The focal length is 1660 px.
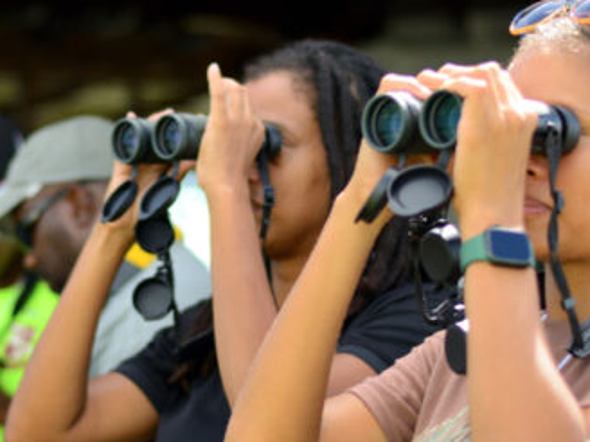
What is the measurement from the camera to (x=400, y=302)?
219 centimetres

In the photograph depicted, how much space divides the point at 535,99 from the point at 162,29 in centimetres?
688

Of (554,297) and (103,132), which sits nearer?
(554,297)

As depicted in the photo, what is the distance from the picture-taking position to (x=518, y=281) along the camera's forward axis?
4.86ft

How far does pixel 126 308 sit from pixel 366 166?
1271 millimetres

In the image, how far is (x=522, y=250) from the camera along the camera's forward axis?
1488 mm

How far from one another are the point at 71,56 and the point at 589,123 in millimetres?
6689

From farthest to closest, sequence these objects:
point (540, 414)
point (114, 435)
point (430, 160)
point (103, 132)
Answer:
1. point (103, 132)
2. point (114, 435)
3. point (430, 160)
4. point (540, 414)

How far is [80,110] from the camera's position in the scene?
824 centimetres

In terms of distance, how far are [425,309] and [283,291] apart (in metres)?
0.62

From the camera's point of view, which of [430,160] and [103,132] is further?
[103,132]

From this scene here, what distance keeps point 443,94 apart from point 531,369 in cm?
29

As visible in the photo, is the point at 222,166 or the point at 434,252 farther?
the point at 222,166

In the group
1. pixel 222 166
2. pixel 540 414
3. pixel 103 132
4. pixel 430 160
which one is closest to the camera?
pixel 540 414

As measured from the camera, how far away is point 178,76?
27.3 feet

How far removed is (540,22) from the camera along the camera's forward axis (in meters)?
1.74

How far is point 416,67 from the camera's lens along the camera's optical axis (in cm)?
856

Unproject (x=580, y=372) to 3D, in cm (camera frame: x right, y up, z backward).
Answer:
(27, -15, -163)

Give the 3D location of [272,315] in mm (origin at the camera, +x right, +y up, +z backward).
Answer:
(-28, -119, -2087)

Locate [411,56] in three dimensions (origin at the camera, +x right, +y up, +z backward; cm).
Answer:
(60, 85, -872)

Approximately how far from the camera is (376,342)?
6.96 ft

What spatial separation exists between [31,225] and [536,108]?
168 centimetres

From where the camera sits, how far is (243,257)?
2103 mm
